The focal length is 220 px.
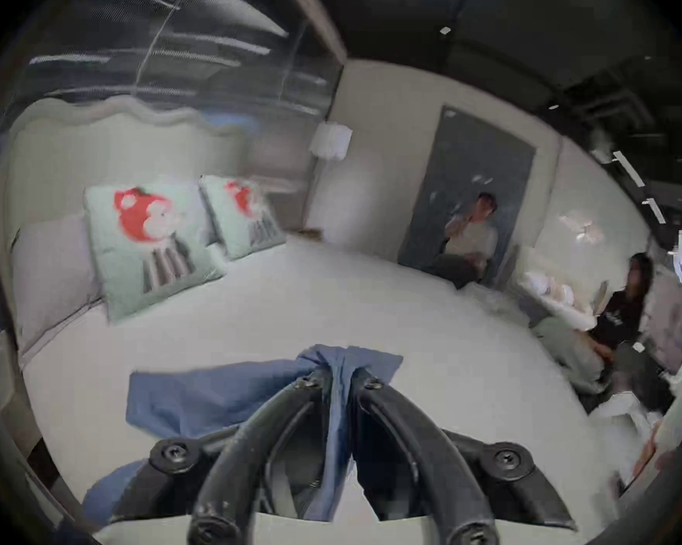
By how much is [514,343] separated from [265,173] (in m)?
2.059

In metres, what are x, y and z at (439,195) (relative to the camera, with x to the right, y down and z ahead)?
(1.229, -0.985, 2.489)

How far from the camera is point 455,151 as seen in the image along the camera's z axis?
7.378 ft

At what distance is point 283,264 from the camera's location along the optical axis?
92.4cm

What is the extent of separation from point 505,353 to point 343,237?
248.8 centimetres

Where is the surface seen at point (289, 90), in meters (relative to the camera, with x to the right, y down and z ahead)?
(-0.473, -1.630, 1.498)

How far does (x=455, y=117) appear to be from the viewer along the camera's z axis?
6.871 ft

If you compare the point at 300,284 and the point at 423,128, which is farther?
the point at 423,128

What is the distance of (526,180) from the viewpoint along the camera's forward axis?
6.789 feet

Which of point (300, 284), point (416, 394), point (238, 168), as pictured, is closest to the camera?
point (416, 394)

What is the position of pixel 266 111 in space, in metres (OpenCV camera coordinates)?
(-0.589, -1.255, 1.355)

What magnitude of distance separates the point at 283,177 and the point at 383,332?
1.889 m

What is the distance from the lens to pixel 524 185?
6.898ft

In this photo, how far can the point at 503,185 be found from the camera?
2203 mm

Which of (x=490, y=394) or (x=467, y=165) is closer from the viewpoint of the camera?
(x=490, y=394)

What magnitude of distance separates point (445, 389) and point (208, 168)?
145.4 cm

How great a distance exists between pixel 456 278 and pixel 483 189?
68.26 inches

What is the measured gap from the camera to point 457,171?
2.330m

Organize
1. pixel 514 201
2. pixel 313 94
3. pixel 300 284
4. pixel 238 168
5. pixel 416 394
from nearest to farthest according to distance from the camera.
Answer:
pixel 416 394 < pixel 300 284 < pixel 238 168 < pixel 313 94 < pixel 514 201

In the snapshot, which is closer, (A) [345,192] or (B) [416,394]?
(B) [416,394]

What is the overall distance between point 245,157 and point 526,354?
6.335 feet

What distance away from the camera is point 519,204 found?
220.6cm

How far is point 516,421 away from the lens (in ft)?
1.126
